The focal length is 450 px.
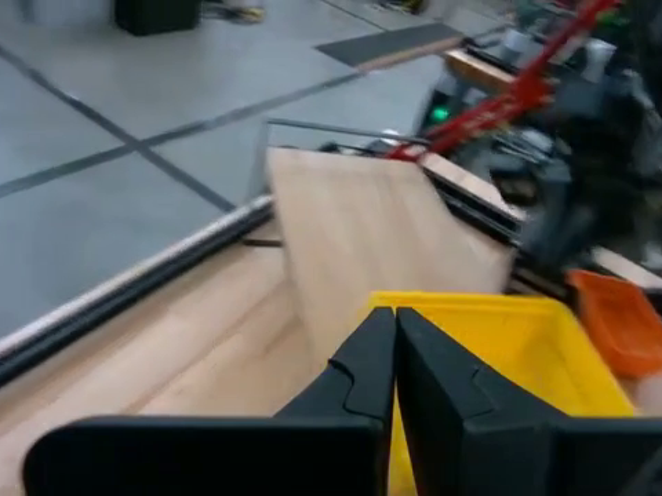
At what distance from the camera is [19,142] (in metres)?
1.953

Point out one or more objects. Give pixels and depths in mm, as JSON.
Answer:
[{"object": "yellow basket", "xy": [495, 343], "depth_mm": 311}]

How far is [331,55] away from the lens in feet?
12.209

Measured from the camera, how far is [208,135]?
238.6 cm

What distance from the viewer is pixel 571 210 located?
378 mm

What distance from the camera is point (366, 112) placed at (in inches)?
122.34

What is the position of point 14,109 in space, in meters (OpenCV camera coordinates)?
(-1.436, -0.631, 2.116)

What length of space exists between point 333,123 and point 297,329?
8.257 ft

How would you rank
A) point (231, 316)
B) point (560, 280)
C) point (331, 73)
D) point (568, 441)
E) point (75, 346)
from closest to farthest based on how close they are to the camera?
point (568, 441)
point (75, 346)
point (231, 316)
point (560, 280)
point (331, 73)

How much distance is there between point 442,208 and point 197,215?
5.075ft

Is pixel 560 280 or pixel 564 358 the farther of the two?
pixel 560 280

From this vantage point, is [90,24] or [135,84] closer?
[135,84]

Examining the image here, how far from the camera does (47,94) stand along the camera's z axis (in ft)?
7.495

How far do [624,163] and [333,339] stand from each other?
269mm

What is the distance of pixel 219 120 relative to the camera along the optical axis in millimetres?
2530

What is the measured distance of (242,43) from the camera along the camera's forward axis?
11.327 ft

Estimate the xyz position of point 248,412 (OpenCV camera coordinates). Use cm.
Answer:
(-7.7, 15.6, 42.6)

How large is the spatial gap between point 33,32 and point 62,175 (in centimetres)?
144.8
